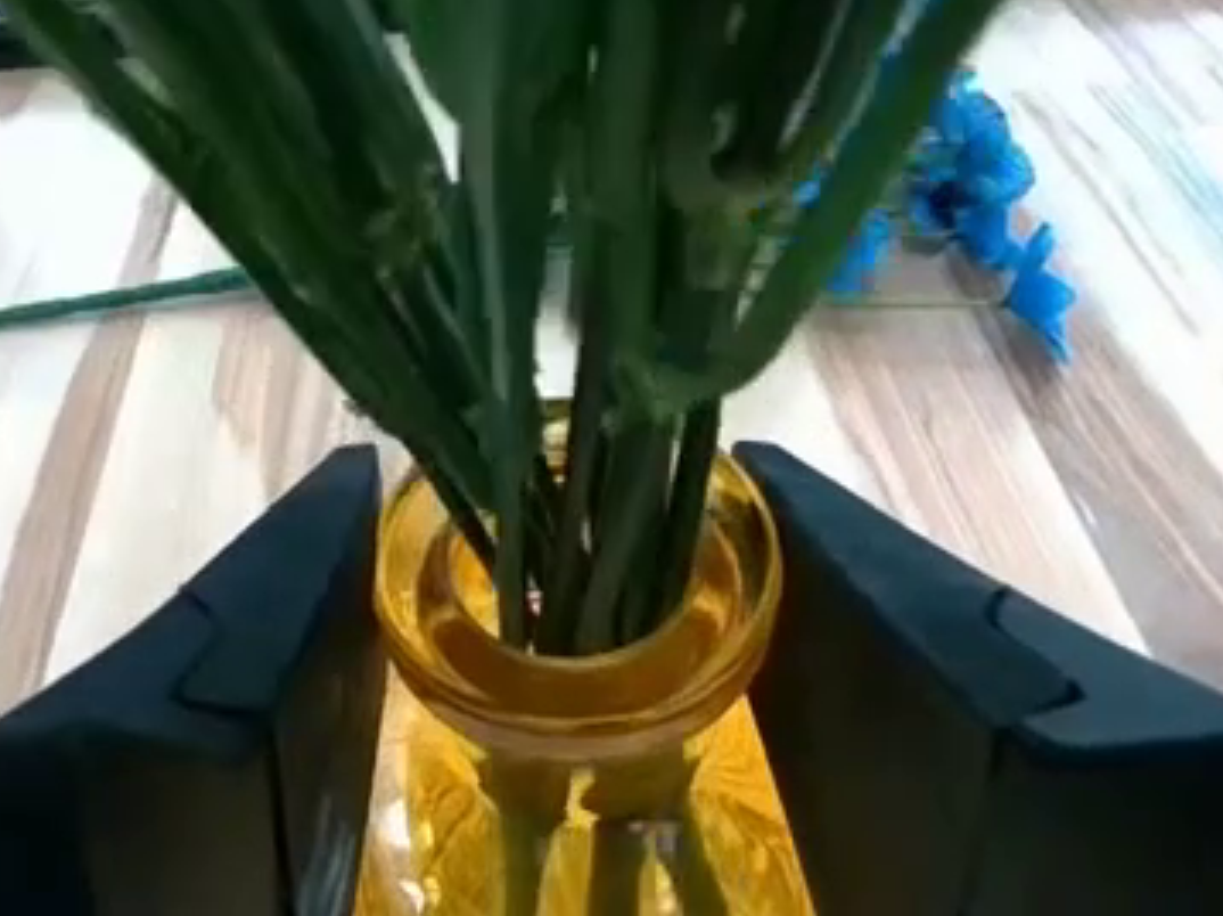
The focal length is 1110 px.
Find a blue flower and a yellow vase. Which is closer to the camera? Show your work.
Blue flower: pixel (1040, 299), depth ≈ 26.5 cm
Yellow vase: pixel (579, 798), depth ≈ 9.2 cm
Compare the depths: 9.2 < 26.5
Answer: yellow vase
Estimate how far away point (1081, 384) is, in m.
0.263
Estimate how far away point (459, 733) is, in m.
0.089
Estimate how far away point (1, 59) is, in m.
0.432
